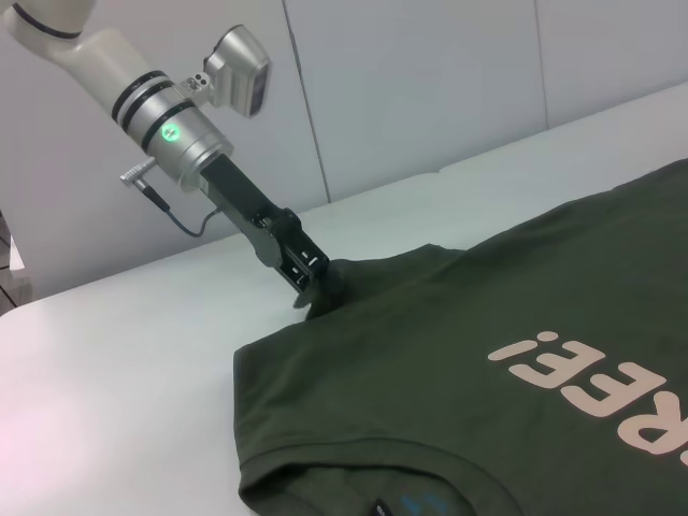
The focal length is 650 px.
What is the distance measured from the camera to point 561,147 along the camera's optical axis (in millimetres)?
902

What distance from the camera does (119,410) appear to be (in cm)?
48.1

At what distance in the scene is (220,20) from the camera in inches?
32.17

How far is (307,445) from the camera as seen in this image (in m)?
0.373

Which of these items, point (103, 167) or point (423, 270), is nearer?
point (423, 270)

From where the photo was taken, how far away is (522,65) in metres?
0.994

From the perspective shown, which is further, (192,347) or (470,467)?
(192,347)

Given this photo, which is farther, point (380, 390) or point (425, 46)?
point (425, 46)

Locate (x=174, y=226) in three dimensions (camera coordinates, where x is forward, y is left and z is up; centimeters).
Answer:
(85.3, 23.0, 4.4)

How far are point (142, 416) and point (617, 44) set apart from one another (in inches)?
36.88

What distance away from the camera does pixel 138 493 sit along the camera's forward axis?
1.259 feet

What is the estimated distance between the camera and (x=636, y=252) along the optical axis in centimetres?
53.4

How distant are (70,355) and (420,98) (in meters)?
0.592

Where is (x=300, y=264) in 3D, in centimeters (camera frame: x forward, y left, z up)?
(52.9, 4.1, -0.4)

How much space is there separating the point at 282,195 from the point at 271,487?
592 millimetres

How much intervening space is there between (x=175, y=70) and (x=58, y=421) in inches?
18.97

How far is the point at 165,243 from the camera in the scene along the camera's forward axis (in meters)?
0.855
